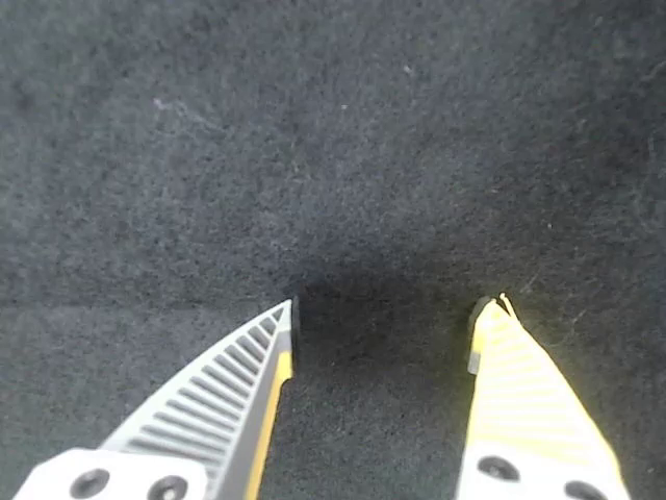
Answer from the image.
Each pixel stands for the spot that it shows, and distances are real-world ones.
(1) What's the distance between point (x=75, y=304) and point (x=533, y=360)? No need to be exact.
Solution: 11 centimetres
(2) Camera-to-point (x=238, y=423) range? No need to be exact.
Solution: 8 centimetres
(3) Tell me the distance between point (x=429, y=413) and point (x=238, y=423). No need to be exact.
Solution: 7 centimetres
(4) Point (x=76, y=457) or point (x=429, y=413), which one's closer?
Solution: Point (x=76, y=457)
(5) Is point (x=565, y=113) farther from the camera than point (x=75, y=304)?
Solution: Nope
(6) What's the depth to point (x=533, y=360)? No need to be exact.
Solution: 10 centimetres
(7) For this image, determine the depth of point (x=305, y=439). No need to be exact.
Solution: 14 centimetres
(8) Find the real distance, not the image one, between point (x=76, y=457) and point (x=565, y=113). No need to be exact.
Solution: 11 centimetres
